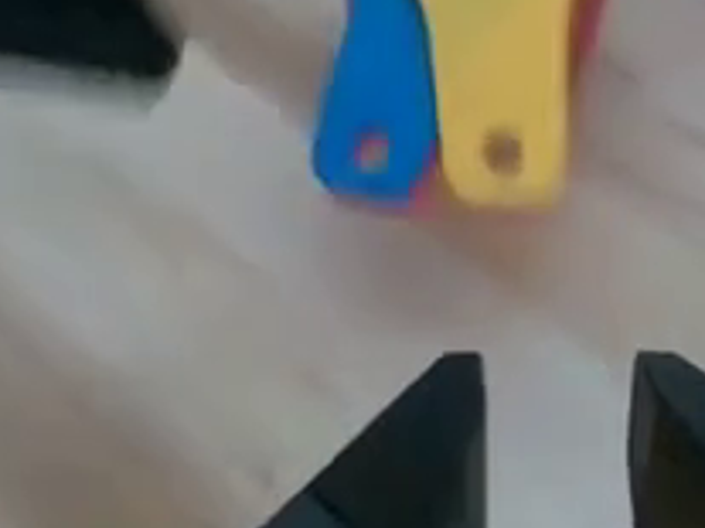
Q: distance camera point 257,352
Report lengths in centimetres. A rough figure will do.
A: Approximately 29 cm
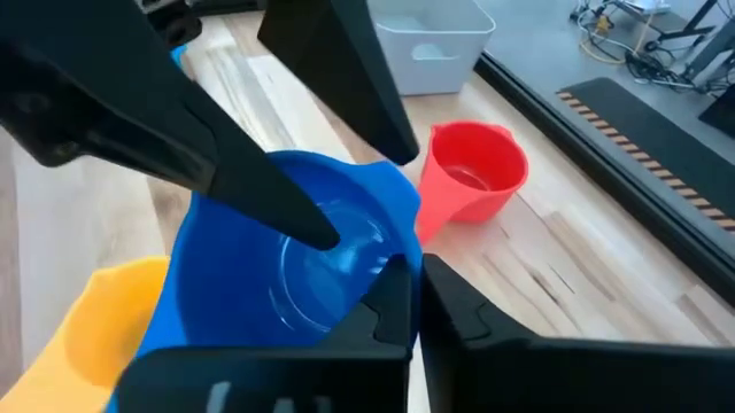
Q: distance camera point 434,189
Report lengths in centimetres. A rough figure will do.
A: Approximately 27 cm
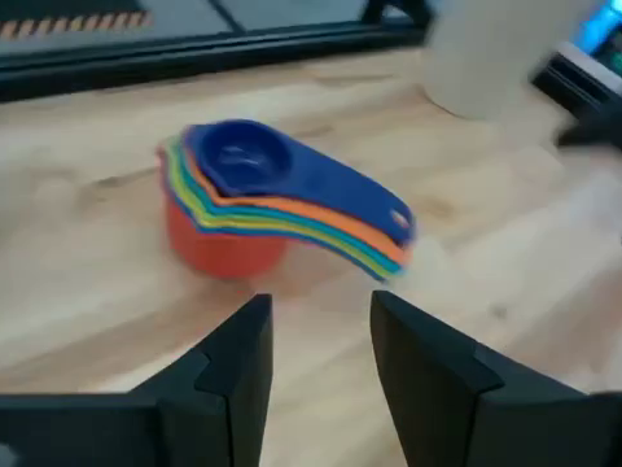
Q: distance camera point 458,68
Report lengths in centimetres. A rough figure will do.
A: Approximately 42 cm
